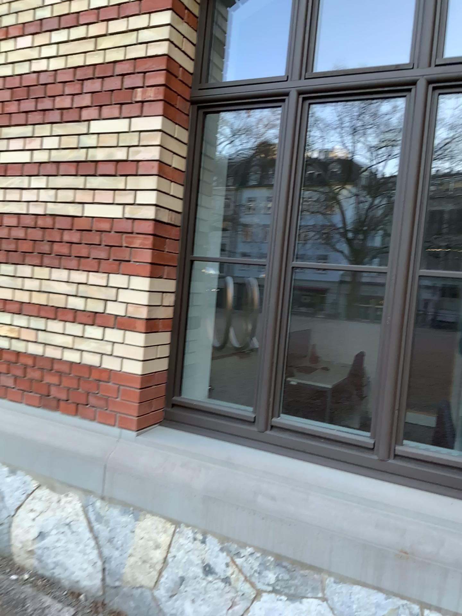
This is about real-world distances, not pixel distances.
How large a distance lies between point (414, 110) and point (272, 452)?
5.32 feet

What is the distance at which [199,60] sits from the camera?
2660 millimetres

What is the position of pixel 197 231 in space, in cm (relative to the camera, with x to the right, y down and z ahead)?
(-19, -41, 294)

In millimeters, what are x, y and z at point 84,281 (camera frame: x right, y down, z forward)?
(-763, -103, 2670)

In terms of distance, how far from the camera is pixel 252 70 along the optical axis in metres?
4.20

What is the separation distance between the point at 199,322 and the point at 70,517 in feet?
4.13

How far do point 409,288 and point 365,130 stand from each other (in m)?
1.94

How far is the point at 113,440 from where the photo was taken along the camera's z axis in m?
2.55

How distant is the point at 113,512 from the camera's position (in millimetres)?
2447

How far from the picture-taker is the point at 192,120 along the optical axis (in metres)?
2.62

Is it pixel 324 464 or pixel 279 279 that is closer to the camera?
pixel 324 464

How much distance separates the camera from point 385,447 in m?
2.21

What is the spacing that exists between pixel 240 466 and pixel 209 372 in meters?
1.03

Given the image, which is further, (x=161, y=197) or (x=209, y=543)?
(x=161, y=197)

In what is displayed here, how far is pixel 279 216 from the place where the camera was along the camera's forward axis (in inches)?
96.9

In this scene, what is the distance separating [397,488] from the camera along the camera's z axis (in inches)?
81.2

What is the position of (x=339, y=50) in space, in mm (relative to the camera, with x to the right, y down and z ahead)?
(885, -2032, 4137)

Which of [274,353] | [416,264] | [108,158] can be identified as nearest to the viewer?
[416,264]

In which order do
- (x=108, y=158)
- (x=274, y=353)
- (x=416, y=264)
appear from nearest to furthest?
(x=416, y=264) < (x=274, y=353) < (x=108, y=158)

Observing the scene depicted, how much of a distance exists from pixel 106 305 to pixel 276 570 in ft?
4.81

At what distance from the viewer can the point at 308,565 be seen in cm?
203

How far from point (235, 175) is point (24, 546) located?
3436 millimetres

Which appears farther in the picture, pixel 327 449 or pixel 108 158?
pixel 108 158
